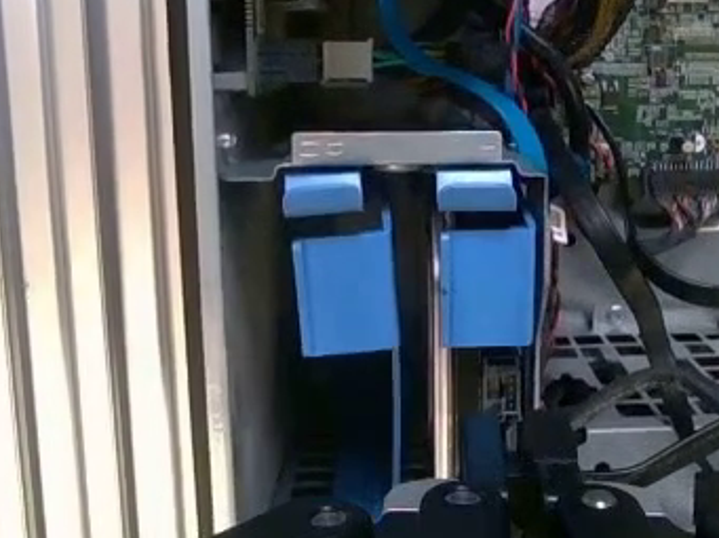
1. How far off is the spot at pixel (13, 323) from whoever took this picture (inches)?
The spot at pixel (13, 323) sits about 13.8 inches away.
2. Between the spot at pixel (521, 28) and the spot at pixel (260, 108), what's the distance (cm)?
7.6 centimeters
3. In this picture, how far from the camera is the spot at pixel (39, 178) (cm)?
The spot at pixel (39, 178) sits about 33.7 centimeters away.
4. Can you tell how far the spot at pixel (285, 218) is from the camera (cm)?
17.5 centimeters, roughly.
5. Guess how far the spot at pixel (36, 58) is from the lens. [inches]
About 12.8 inches from the camera.
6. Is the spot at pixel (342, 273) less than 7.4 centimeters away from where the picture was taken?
Nope.
